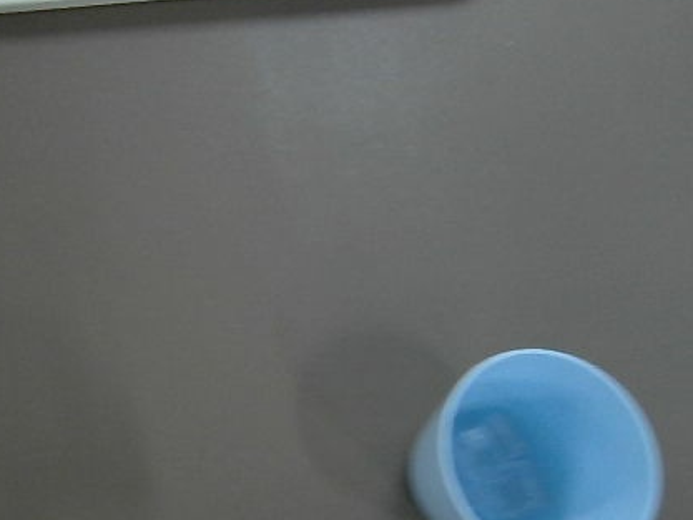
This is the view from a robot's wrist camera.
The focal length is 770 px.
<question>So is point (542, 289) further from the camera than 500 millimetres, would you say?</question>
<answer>No</answer>
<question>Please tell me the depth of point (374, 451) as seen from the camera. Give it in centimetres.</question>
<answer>33.8 centimetres</answer>
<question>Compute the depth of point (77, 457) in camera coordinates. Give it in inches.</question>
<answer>12.3 inches</answer>
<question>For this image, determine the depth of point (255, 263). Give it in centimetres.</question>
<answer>35.8 centimetres</answer>
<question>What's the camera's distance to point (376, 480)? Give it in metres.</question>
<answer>0.334 metres</answer>
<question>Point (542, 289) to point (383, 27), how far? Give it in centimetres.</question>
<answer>16.1 centimetres</answer>
